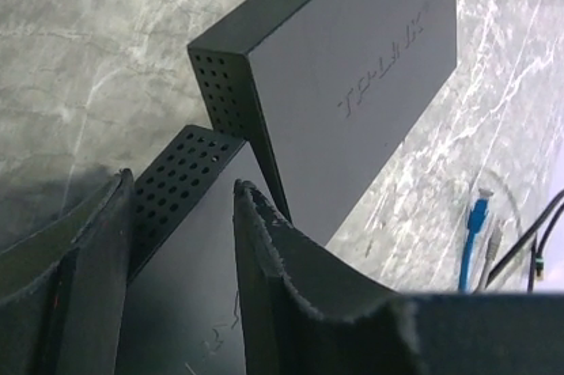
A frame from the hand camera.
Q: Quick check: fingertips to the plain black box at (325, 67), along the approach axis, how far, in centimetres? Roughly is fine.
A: Roughly 5 centimetres
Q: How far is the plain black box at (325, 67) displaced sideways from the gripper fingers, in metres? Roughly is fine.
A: 0.05 metres to the right
